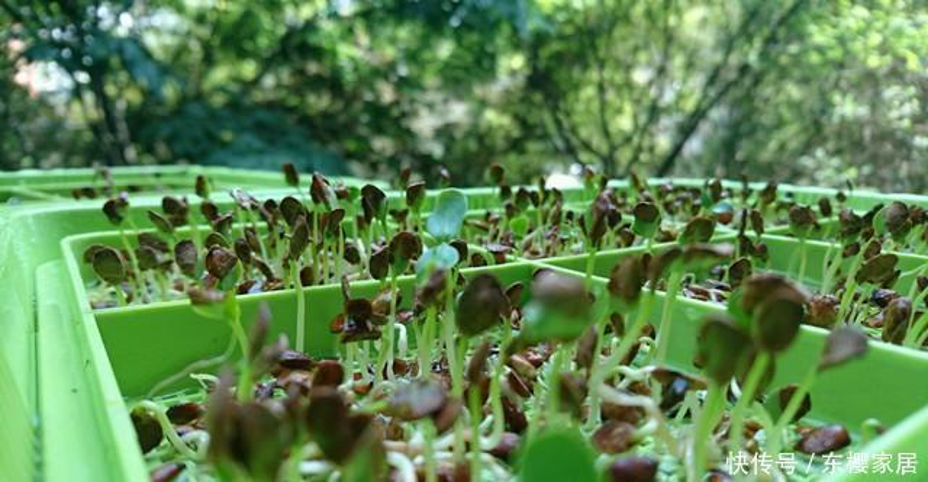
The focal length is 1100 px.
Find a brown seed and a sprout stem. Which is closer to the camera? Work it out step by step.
Brown seed: pixel (824, 440), depth ≈ 16.4 cm
Sprout stem: pixel (747, 399), depth ≈ 14.2 cm
Compare the depths: 14.2 < 16.4
Closer: sprout stem
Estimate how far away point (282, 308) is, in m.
0.213
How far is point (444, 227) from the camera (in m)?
0.196
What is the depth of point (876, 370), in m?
0.179
